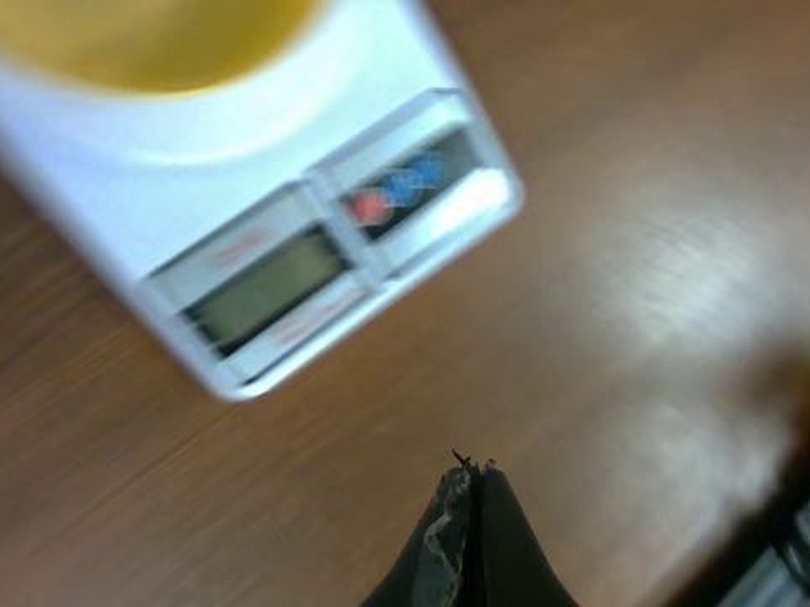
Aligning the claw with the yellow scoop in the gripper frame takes 4.4 inches to the left and 2.8 inches up.
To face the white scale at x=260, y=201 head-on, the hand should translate 3.3 inches to the left and 0.6 inches up.
